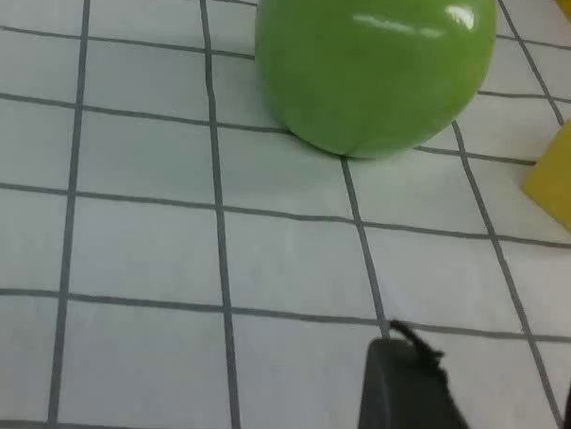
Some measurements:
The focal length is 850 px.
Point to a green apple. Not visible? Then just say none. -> (374,34)
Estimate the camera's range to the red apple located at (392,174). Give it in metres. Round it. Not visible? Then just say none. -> none
